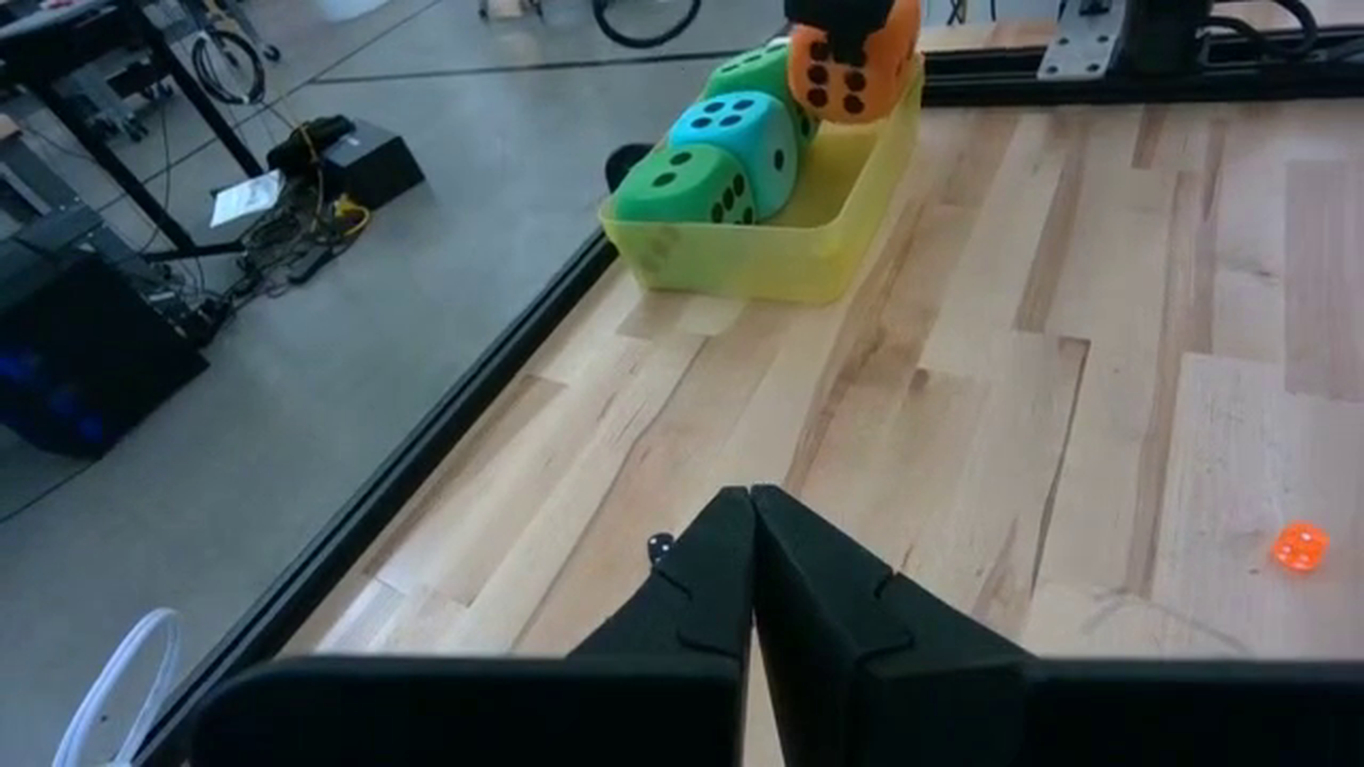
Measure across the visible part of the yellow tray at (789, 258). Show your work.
Actual size ~ 21.9 cm
Edge pixels: (641, 283), (902, 172)
Apparent size = sqrt((902 - 641)**2 + (283 - 172)**2) = 284 px
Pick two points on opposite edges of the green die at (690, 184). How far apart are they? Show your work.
Actual size ~ 9.4 cm
Edge pixels: (621, 184), (749, 184)
Apparent size = 749 - 621 = 128 px
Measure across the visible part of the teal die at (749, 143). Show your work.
Actual size ~ 9.9 cm
Edge pixels: (699, 103), (795, 181)
Apparent size = sqrt((795 - 699)**2 + (181 - 103)**2) = 124 px
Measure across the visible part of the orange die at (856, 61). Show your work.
Actual size ~ 7.9 cm
Edge pixels: (789, 61), (911, 61)
Apparent size = 911 - 789 = 122 px
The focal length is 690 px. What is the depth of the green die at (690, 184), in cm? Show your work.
Distance from the camera = focal length * actual size / apparent size = 690 * 9.4 / 128 = 50.7 cm
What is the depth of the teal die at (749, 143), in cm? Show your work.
Distance from the camera = focal length * actual size / apparent size = 690 * 9.9 / 124 = 55.1 cm
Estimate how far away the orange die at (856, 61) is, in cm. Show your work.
Distance from the camera = focal length * actual size / apparent size = 690 * 7.9 / 122 = 44.7 cm
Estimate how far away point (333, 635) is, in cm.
38.7
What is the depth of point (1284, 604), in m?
0.274
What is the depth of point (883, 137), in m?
0.483
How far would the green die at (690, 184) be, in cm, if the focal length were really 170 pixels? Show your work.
Distance from the camera = focal length * actual size / apparent size = 170 * 9.4 / 128 = 12.5 cm
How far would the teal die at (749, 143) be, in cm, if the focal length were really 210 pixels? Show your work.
Distance from the camera = focal length * actual size / apparent size = 210 * 9.9 / 124 = 16.8 cm
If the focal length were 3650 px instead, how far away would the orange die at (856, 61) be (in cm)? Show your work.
Distance from the camera = focal length * actual size / apparent size = 3650 * 7.9 / 122 = 236.4 cm
